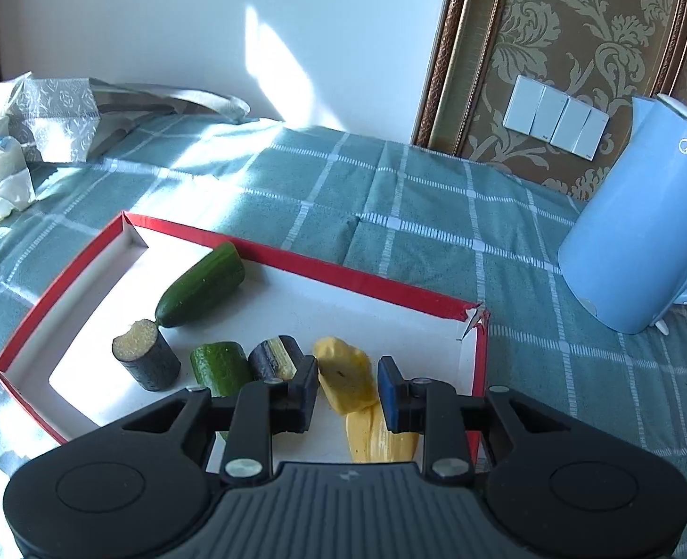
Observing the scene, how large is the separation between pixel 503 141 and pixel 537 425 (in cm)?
53.5

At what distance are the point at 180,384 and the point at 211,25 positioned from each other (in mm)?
633

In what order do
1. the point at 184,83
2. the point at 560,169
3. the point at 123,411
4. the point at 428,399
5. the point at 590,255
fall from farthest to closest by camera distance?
1. the point at 184,83
2. the point at 560,169
3. the point at 590,255
4. the point at 123,411
5. the point at 428,399

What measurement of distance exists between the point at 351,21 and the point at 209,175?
1.166ft

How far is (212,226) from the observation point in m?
0.319

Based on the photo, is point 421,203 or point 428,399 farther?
point 421,203

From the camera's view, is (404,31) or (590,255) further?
(404,31)

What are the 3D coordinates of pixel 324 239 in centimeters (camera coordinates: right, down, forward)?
(-1.7, -3.6, 32.0)

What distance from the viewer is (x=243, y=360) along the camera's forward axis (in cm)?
20.1

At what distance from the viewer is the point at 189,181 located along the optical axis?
0.359 meters

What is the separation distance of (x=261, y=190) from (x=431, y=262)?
19.1 centimetres

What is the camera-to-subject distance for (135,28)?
0.501 metres

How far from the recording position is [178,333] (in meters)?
0.233

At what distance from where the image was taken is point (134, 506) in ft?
0.133

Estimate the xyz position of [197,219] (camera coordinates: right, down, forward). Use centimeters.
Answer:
(-14.4, -5.9, 32.3)

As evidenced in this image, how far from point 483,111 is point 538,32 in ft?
0.529

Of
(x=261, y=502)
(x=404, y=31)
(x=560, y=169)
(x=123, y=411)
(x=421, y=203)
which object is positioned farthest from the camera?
(x=560, y=169)

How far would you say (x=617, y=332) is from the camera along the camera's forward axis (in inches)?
11.42

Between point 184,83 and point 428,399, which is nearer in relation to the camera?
point 428,399

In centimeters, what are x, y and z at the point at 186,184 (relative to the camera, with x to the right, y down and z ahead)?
(-17.5, -10.6, 35.6)

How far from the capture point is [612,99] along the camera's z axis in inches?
15.05

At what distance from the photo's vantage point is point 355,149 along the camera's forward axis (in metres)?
0.447
